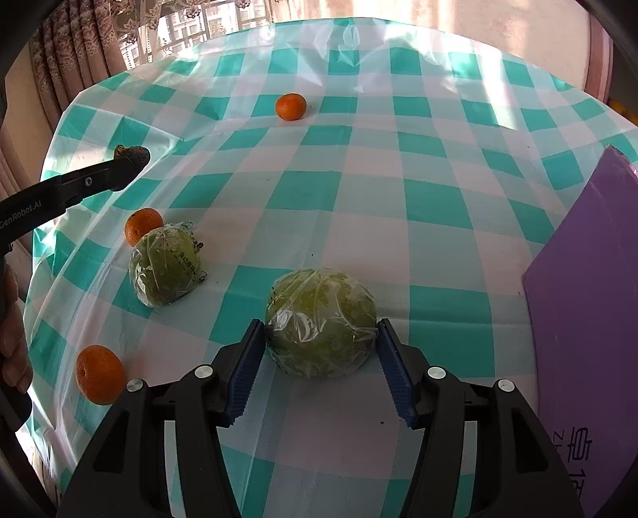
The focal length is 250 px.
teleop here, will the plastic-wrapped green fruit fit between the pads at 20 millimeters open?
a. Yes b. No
b

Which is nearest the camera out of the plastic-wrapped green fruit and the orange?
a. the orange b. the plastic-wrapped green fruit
b

